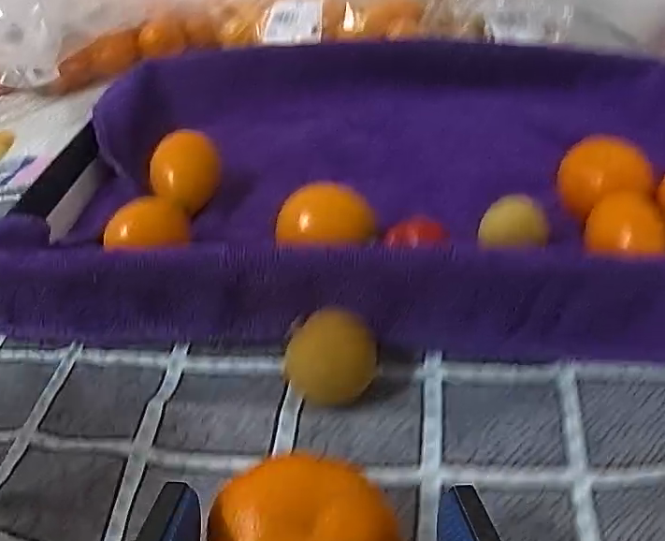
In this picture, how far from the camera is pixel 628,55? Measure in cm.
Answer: around 29.5 cm
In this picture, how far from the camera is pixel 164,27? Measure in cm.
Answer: around 43.7 cm
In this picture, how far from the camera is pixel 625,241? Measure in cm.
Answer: around 17.5 cm
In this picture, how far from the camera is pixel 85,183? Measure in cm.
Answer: around 26.5 cm
